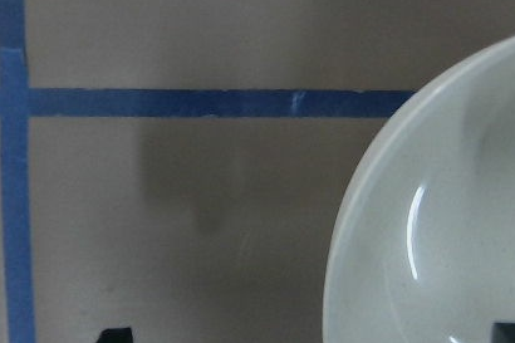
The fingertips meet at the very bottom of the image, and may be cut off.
Which horizontal and vertical shift centers the end effector on the bowl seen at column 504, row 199? Give it in metres. 0.073 to the right / 0.027 up
how far away is the bowl from the camera in this shot
Give it in metres. Digits only. 0.207
